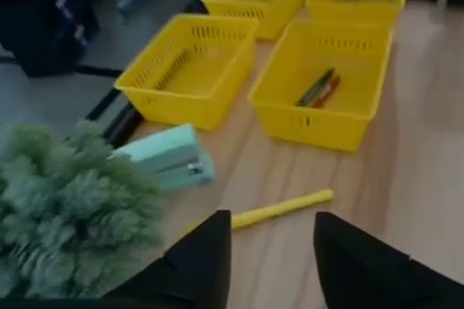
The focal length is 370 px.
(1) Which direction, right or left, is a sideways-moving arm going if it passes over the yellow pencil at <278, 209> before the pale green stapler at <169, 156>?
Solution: Left
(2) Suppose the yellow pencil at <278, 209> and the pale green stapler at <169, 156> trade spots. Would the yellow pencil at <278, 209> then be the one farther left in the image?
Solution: Yes
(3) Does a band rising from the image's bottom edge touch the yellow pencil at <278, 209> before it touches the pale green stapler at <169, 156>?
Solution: Yes
